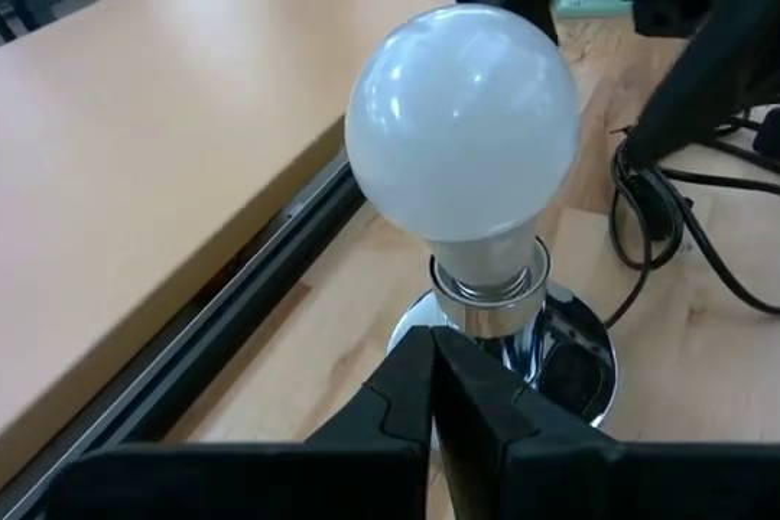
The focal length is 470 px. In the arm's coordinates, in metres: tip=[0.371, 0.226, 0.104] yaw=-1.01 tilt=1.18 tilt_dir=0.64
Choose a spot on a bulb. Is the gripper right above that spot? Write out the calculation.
Bulb: pixel (462, 113)
Spot straight below the gripper: (461, 505)
Error right in the image ≈ 0.013 m
Error up in the image ≈ 0.020 m
Image right, in the arm's axes = (cos(yaw), sin(yaw)) = (cos(-1.01), sin(-1.01)) = (0.532, -0.847)
Image up, in the arm's axes = (-sin(yaw), cos(yaw)) = (0.847, 0.532)
Move = error right × image right + error up × image up = 0.013 × (0.532, -0.847) + 0.020 × (0.847, 0.532) = (0.024, 0.000) m
Target = tip + move = (0.371, 0.226) + (0.024, 0.000) = (0.395, 0.226) m
Length of the move = √(0.024² + 0.000²) = 0.024 m
Lined up (within 0.02 m)? 0.024 ≥ 0.02, so no
